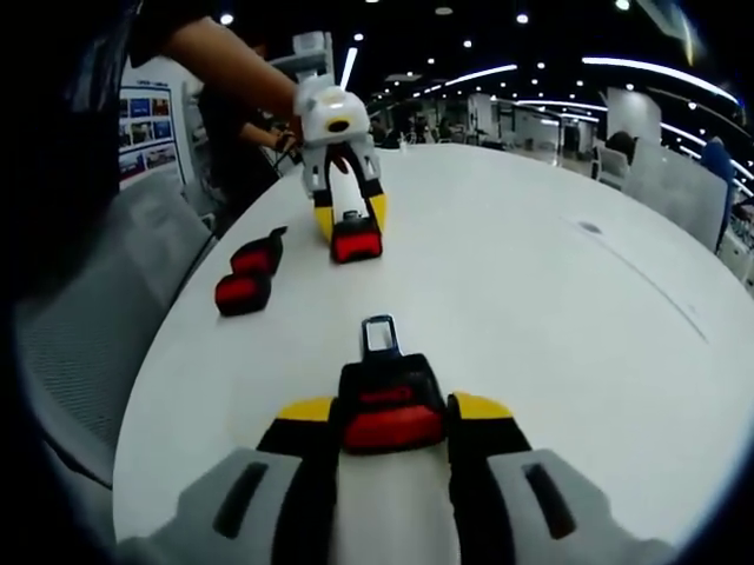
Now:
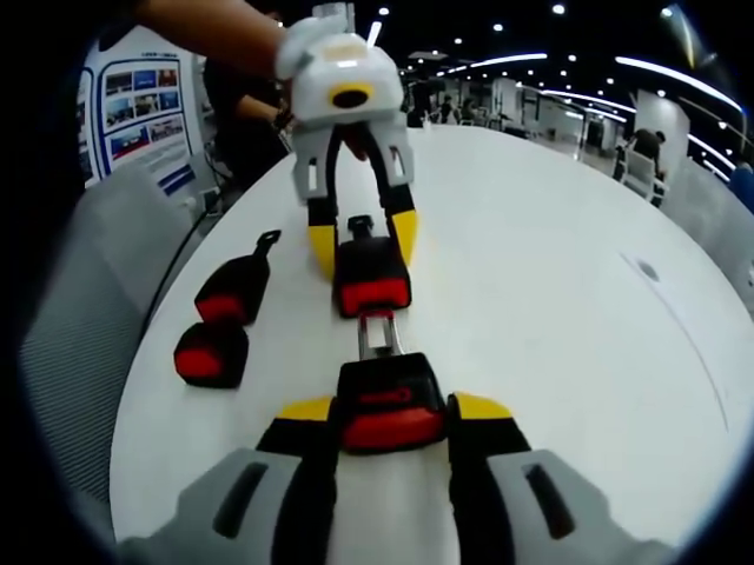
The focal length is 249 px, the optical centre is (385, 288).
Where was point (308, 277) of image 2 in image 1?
[312, 247]
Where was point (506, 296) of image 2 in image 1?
[455, 244]
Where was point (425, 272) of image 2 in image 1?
[397, 237]
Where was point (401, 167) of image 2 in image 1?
[372, 168]
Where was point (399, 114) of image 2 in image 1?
[368, 136]
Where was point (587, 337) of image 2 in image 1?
[522, 262]
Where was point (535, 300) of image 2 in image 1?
[478, 245]
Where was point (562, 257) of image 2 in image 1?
[506, 222]
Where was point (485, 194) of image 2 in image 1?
[448, 191]
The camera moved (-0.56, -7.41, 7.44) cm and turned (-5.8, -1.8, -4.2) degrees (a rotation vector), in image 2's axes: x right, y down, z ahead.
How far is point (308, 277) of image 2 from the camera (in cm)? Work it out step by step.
In image 1: (312, 247)
Lens distortion: small
With the camera's turn undone = (312, 247) rotated by (5.8, 1.8, 4.2) degrees = (323, 216)
Parallax in y = 216 − 277 = -61 px
Pixels from centre = 216 − 288 = -72 px
Depth = (focal length × move down − pixels from centre × move ahead) ÷ parallax = (249 × (-7.41) − (-72) × 7.44) ÷ (-61) = (-1845.09 − (-535.68)) ÷ (-61) = -1309.41 ÷ (-61) = 21.5 cm
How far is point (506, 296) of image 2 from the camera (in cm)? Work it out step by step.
In image 1: (455, 244)
Lens distortion: too large to triangulate
Depth ≈ 17.9 cm
